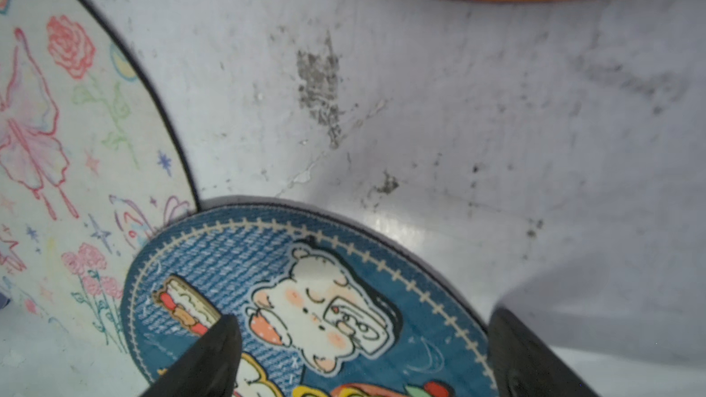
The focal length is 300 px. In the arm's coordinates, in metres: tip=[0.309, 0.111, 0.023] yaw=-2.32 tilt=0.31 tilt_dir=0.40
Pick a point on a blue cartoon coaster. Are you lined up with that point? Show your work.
Blue cartoon coaster: pixel (365, 347)
Where the gripper would land: (372, 304)
Offset right in the image ≈ -0.002 m
Offset up in the image ≈ -0.020 m
Image right, in the arm's axes = (cos(yaw), sin(yaw)) = (cos(-2.32), sin(-2.32)) = (-0.681, -0.732)
Image up, in the arm's axes = (-sin(yaw), cos(yaw)) = (0.732, -0.681)
Move = offset right × image right + offset up × image up = -0.002 × (-0.681, -0.732) + (-0.020) × (0.732, -0.681) = (-0.013, 0.015) m
Goal = tip + move = (0.309, 0.111) + (-0.013, 0.015) = (0.296, 0.126) m
Length of the move = √((-0.013)² + 0.015²) = 0.01985 m
Lined up (within 0.02 m)? 0.01985 < 0.02, so yes
